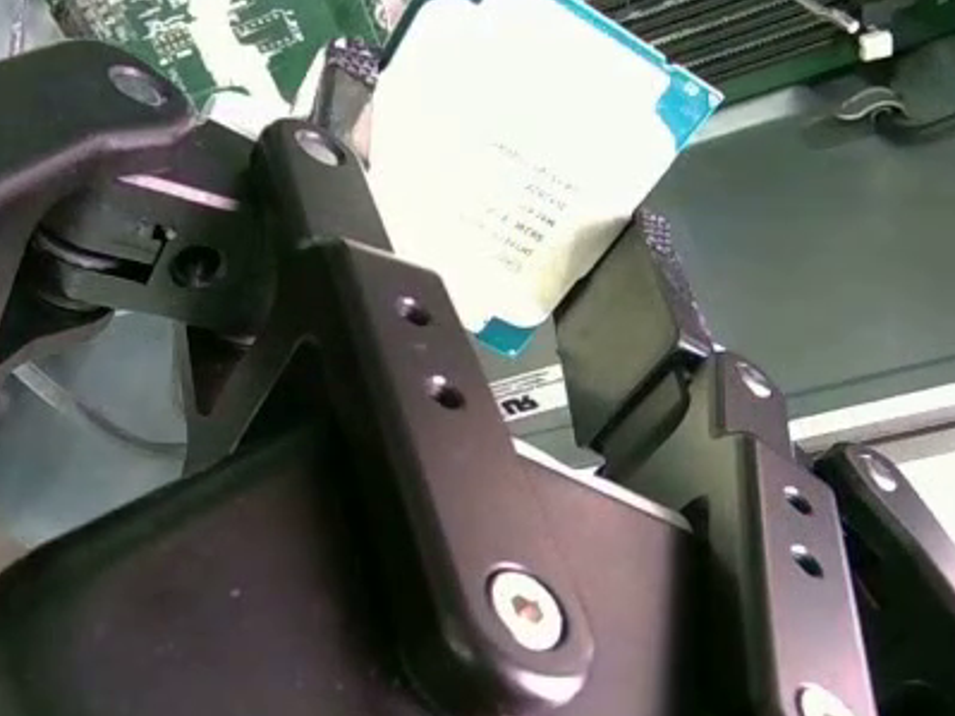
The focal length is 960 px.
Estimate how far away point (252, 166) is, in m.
0.103
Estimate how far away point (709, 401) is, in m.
0.107
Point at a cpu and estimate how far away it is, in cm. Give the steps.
Location: (539, 149)
Edge pixels: (382, 70), (619, 228)
Apparent span = √((619 - 382)² + (228 - 70)²) = 285 px
True span ≈ 4.0 cm
Depth = focal length × true span / apparent span = 960 × 4.0 / 285 = 13.5 cm
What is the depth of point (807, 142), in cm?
28.3
